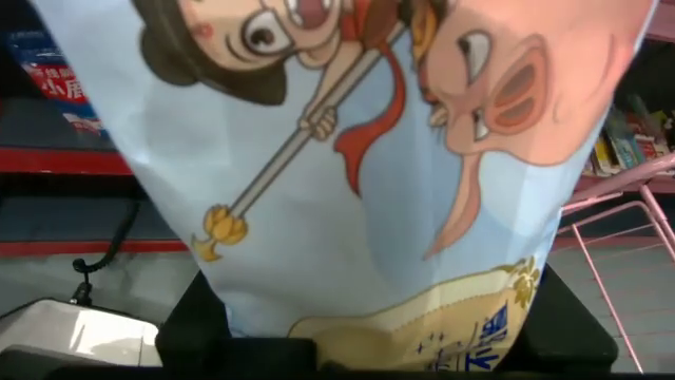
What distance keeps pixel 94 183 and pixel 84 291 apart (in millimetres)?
290

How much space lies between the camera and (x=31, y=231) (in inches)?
33.75

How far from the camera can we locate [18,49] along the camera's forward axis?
1.518 ft

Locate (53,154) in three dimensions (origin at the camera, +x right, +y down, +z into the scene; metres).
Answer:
(-0.463, -0.058, 0.576)

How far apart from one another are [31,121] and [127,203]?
1.253 ft

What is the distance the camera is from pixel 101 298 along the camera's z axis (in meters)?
0.894

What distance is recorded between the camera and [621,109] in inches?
37.32

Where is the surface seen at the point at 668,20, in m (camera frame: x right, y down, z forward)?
(0.381, -0.191, 0.391)

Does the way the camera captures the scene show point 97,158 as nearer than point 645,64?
Yes

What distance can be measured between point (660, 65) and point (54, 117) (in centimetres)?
141.4

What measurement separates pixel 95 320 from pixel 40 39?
0.562 meters

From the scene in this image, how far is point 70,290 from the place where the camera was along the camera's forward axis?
0.877 metres

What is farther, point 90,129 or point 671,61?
point 671,61

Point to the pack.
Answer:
(348, 181)

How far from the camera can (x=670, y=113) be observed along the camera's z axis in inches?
41.96

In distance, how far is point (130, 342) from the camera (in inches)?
28.82

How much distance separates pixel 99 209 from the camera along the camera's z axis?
0.912 m
